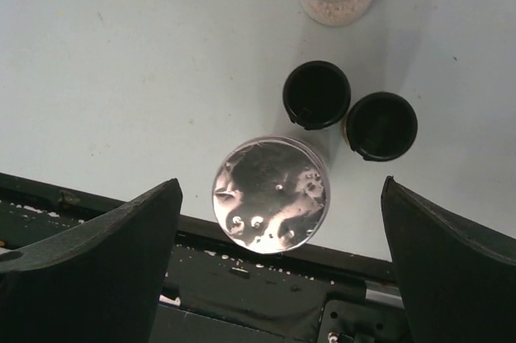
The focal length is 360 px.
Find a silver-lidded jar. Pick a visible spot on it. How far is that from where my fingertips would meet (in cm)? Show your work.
Where the fingertips would meet: at (279, 191), depth ≈ 14.9 cm
Silver-lidded jar: at (272, 180), depth ≈ 17.7 cm
Forward = object depth − fingertip depth = 17.7 − 14.9 = 2.8 cm
Right of the fingertips ≈ -0.4 cm
Down from the fingertips ≈ -0.2 cm
Distance = √(forward² + right² + down²) = √(2.8² + (-0.4)² + (-0.2)²) = 2.8 cm
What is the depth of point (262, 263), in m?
0.328
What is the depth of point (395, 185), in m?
0.137
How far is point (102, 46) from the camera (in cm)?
33.7
